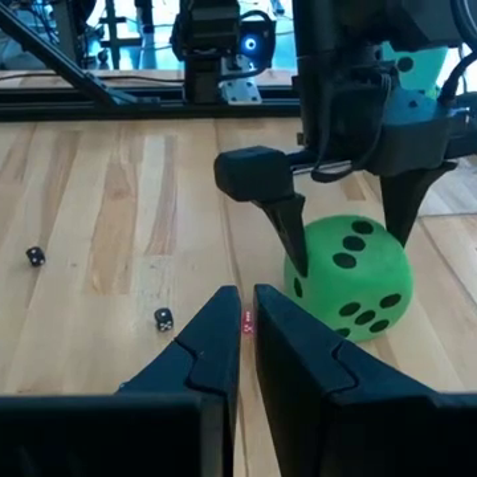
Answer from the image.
1. If you subtract the horizontal image position of the black die located at column 36, row 257 from that of the green die located at column 354, row 292, measured from the left edge, is the result positive?
1. no 2. yes
2.
2. Looking at a see-through print of this image from the printed side, is the black die located at column 36, row 257 to the left or right of the green die located at column 354, row 292?
1. left 2. right
1.
